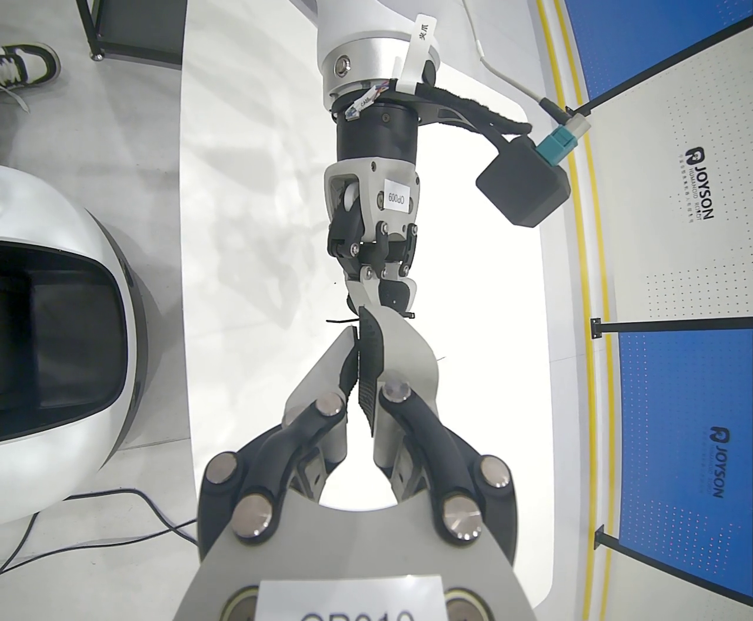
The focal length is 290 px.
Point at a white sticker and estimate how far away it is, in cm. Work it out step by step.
Pixel: (409, 598)
Edges: (258, 598), (444, 598)
Size in pixels = 444 − 258 = 186 px
Actual size ≈ 3.2 cm
Depth = focal length × actual size ÷ size in pixels = 290 × 3.2 ÷ 186 = 5.0 cm
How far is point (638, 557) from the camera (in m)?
1.44
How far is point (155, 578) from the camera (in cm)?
63.5
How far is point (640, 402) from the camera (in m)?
1.40
